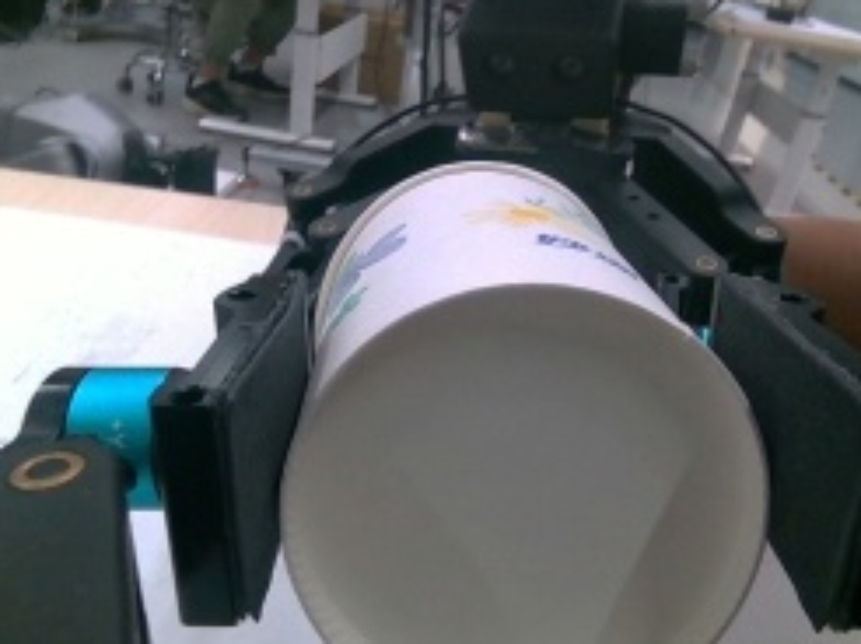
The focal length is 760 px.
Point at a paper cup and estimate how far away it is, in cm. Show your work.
Position in the image: (526, 484)
Edges: (315, 623), (670, 316)
Span in pixels = sqrt((670 - 315)**2 + (623 - 316)**2) = 469 px
True span ~ 5.1 cm
Depth = focal length * true span / span in pixels = 760 * 5.1 / 469 = 8.3 cm
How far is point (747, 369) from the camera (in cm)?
9.8
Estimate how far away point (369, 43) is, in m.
3.268
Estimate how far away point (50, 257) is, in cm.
45.0
